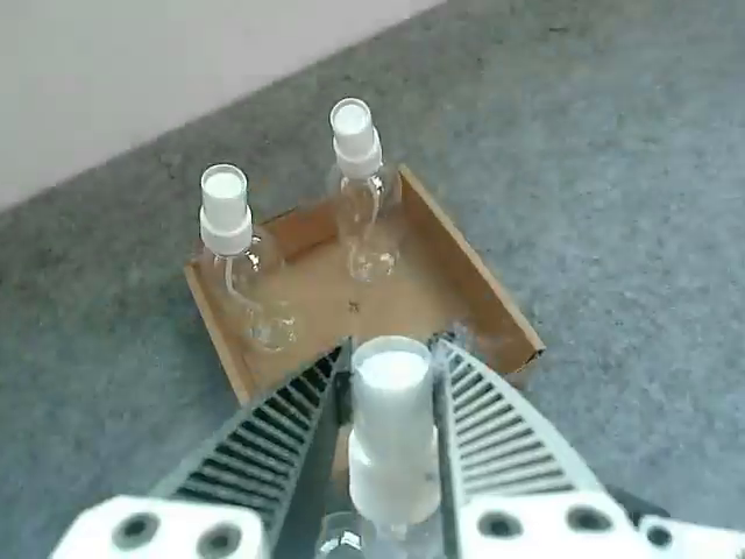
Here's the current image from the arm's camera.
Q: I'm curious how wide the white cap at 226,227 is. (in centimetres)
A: 2.1
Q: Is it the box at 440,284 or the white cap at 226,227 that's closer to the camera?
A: white cap
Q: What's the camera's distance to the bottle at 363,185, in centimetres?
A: 27.5
